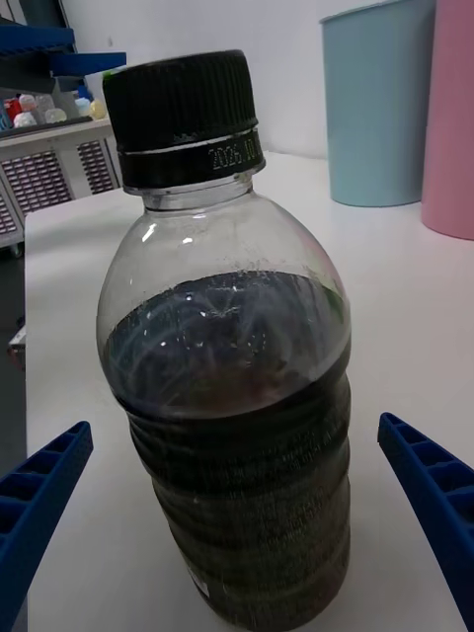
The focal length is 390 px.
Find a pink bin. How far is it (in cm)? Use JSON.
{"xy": [448, 190], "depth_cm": 39.3}
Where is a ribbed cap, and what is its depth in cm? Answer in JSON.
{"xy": [177, 102], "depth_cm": 7.0}
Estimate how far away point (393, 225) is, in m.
0.46
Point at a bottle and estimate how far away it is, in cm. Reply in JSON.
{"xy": [227, 348], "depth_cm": 8.1}
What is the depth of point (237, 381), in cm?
8.1
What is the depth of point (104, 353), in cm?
9.5
